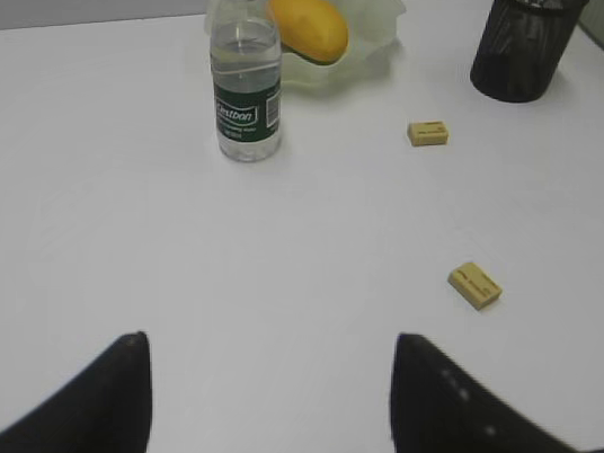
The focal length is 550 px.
<question>aim check on the bottle, tolerance 0.02 m
(Y/N)</question>
<answer>N</answer>
<question>From the wrist camera, does the small yellow rectangular eraser block at (468, 278) show up left or right of the gripper? Use a full sentence.</question>
<answer>With the gripper as reference, the small yellow rectangular eraser block at (468, 278) sits to the right.</answer>
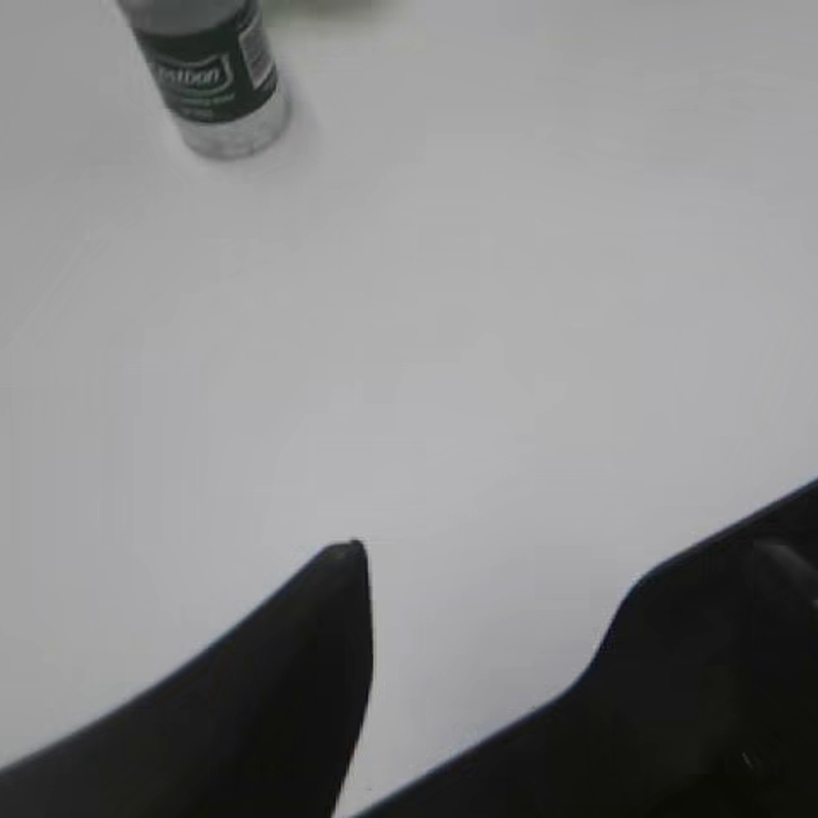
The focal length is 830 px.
<question>From the wrist camera, does the bottle show up left or right of the gripper? Use a full sentence.</question>
<answer>With the gripper as reference, the bottle sits to the left.</answer>
